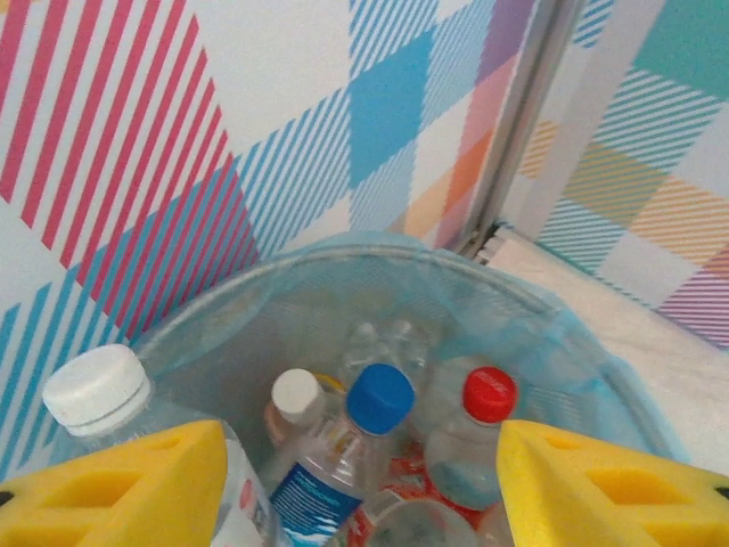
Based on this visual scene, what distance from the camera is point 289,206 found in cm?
27.6

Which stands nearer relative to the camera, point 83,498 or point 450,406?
point 83,498

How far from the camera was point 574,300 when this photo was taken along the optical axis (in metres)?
0.576

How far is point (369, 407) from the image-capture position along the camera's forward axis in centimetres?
22.3

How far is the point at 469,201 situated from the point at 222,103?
470 mm

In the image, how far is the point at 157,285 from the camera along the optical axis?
0.725 ft

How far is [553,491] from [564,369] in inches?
6.89

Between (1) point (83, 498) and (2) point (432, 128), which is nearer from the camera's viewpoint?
(1) point (83, 498)

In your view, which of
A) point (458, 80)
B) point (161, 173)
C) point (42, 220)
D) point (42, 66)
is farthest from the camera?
point (458, 80)

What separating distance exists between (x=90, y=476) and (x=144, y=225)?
0.475ft

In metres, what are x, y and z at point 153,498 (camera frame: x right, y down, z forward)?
(-0.029, 0.032, 0.063)

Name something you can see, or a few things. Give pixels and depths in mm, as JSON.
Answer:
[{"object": "bin", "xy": [377, 253], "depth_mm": 252}, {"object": "bottles", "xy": [379, 400], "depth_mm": 219}]

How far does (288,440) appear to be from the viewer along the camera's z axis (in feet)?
0.900

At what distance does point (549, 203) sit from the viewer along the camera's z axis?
1.924 ft

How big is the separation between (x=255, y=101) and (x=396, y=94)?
0.129 metres

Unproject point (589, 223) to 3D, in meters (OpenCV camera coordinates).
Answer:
(0.294, -0.065, 0.565)

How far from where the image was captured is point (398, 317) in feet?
0.947

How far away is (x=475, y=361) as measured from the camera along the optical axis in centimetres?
27.2
